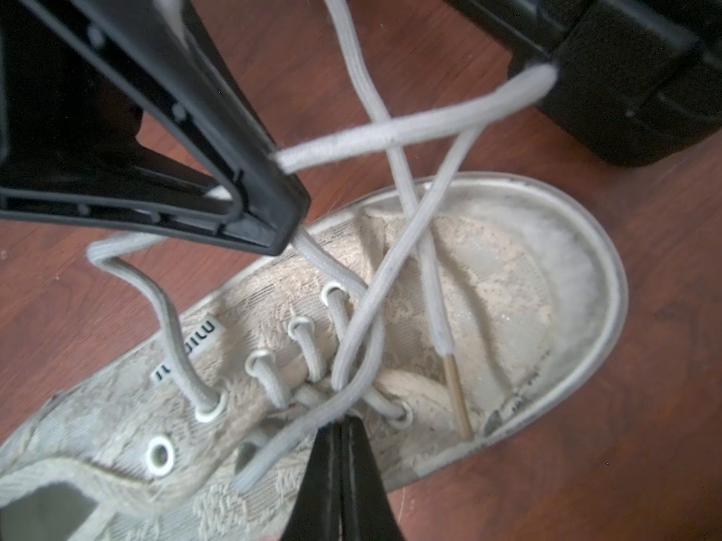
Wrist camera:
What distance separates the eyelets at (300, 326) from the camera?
Around 96 mm
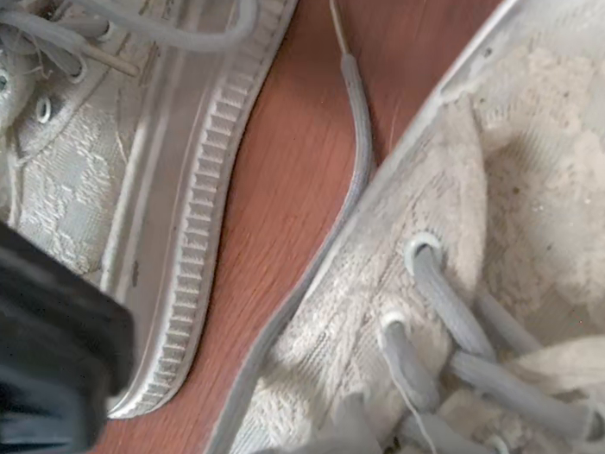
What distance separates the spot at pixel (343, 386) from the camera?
Around 110 mm
